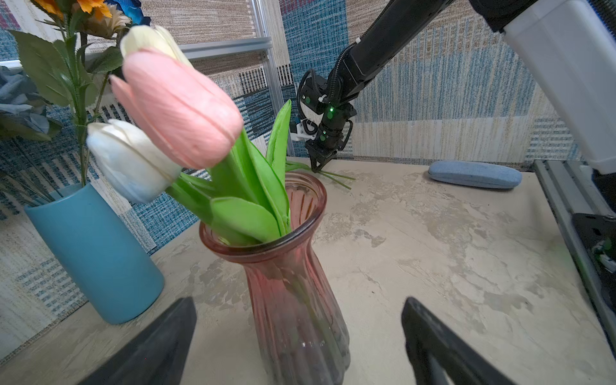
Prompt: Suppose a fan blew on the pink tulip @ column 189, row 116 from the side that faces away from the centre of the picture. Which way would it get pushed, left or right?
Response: right

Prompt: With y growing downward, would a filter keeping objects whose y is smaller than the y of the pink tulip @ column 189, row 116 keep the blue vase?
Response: no

